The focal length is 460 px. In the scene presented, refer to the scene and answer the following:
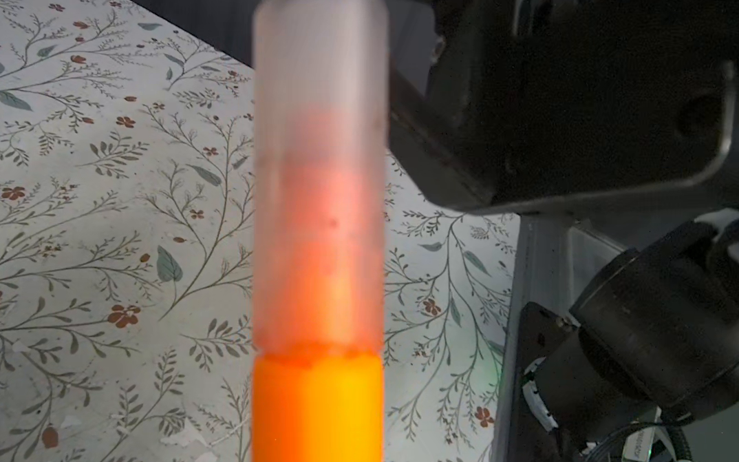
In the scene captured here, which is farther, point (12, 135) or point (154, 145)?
point (154, 145)

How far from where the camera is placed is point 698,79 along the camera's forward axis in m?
0.097

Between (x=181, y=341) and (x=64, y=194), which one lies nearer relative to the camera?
(x=181, y=341)

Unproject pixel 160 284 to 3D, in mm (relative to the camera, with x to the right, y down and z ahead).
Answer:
(-143, 34, 298)

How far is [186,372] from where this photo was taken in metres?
0.261

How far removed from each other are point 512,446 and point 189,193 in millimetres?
301

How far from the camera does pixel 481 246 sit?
491 mm

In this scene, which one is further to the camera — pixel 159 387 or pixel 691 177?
pixel 159 387

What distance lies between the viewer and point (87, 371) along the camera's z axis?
0.237m

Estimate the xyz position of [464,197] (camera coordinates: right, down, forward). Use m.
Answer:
(0.025, -0.008, 0.132)

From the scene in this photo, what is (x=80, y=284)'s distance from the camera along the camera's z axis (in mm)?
273

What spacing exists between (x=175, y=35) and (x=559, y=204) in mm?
567

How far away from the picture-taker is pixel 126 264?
0.977 feet

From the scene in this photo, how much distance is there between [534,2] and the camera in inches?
5.79

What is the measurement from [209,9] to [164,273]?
45.1 cm

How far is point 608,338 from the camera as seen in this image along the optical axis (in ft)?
0.933

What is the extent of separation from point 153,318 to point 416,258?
23.8 centimetres

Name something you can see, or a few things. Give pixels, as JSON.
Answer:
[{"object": "pale pen cap", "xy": [319, 160]}]
